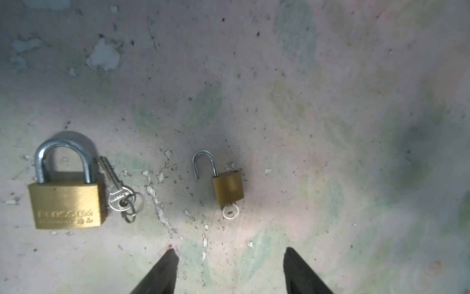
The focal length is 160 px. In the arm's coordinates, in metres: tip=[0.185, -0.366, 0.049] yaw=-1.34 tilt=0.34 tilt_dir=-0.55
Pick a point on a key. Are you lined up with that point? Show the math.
Key: pixel (231, 211)
Spot straight below the gripper: (214, 217)
Error right in the picture ≈ 0.014 m
Error up in the picture ≈ 0.003 m
Picture right, in the arm's axes = (cos(yaw), sin(yaw)) = (cos(-1.34), sin(-1.34)) = (0.229, -0.973)
Picture up, in the arm's axes = (-sin(yaw), cos(yaw)) = (0.973, 0.229)
Move = error right * picture right + error up * picture up = 0.014 * (0.229, -0.973) + 0.003 * (0.973, 0.229) = (0.006, -0.013) m
New position = tip + move = (0.185, -0.366) + (0.006, -0.013) = (0.191, -0.379) m
Length of the move = sqrt(0.006^2 + (-0.013)^2) = 0.014 m
Lined up (within 0.02 m)? 0.014 < 0.02, so yes
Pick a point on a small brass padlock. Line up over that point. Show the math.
Small brass padlock: pixel (228, 188)
Spot straight below the gripper: (214, 217)
Error right in the picture ≈ 0.008 m
Error up in the picture ≈ 0.026 m
Picture right, in the arm's axes = (cos(yaw), sin(yaw)) = (cos(-1.34), sin(-1.34)) = (0.229, -0.973)
Picture up, in the arm's axes = (-sin(yaw), cos(yaw)) = (0.973, 0.229)
Move = error right * picture right + error up * picture up = 0.008 * (0.229, -0.973) + 0.026 * (0.973, 0.229) = (0.027, -0.002) m
New position = tip + move = (0.185, -0.366) + (0.027, -0.002) = (0.212, -0.368) m
Length of the move = sqrt(0.027^2 + (-0.002)^2) = 0.027 m
Lined up already (within 0.02 m)? 0.027 >= 0.02, so no
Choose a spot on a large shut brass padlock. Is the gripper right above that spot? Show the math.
Large shut brass padlock: pixel (66, 201)
Spot straight below the gripper: (214, 217)
Error right in the picture ≈ -0.090 m
Error up in the picture ≈ 0.026 m
Picture right, in the arm's axes = (cos(yaw), sin(yaw)) = (cos(-1.34), sin(-1.34)) = (0.229, -0.973)
Picture up, in the arm's axes = (-sin(yaw), cos(yaw)) = (0.973, 0.229)
Move = error right * picture right + error up * picture up = -0.090 * (0.229, -0.973) + 0.026 * (0.973, 0.229) = (0.005, 0.094) m
New position = tip + move = (0.185, -0.366) + (0.005, 0.094) = (0.190, -0.272) m
Length of the move = sqrt(0.005^2 + 0.094^2) = 0.094 m
Lined up (within 0.02 m)? 0.094 >= 0.02, so no
